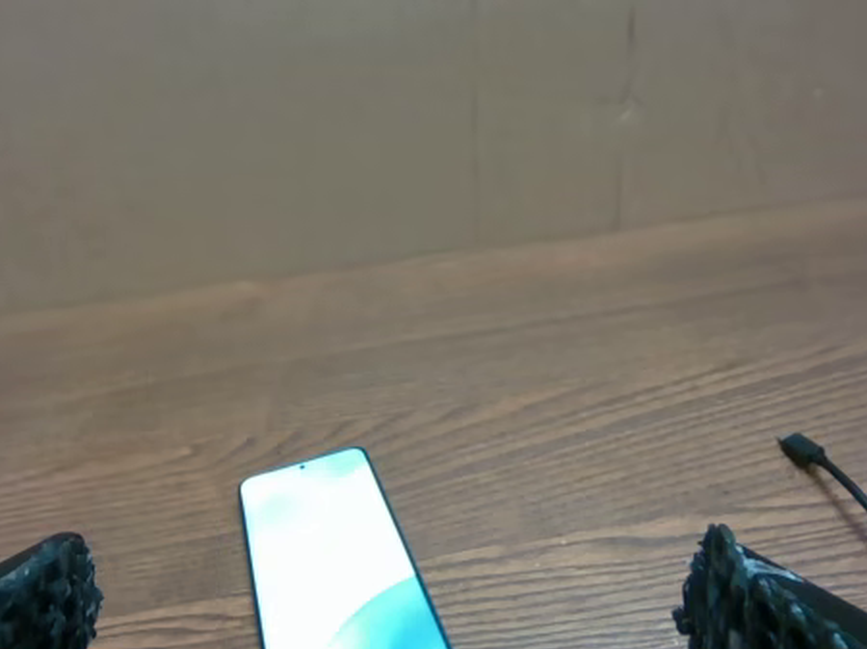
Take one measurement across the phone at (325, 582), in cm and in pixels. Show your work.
Physical span ≈ 7.4 cm
Edge pixels: (256, 593), (415, 568)
Span in pixels = √((415 − 256)² + (593 − 568)²) = 161 px
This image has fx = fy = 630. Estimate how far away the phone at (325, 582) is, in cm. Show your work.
Distance = focal length × physical span / span in pixels = 630 × 7.4 / 161 = 29.0 cm
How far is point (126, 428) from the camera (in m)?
0.420
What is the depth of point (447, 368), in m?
0.447
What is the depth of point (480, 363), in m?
0.451
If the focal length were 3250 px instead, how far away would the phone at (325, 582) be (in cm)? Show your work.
Distance = focal length × physical span / span in pixels = 3250 × 7.4 / 161 = 149.4 cm
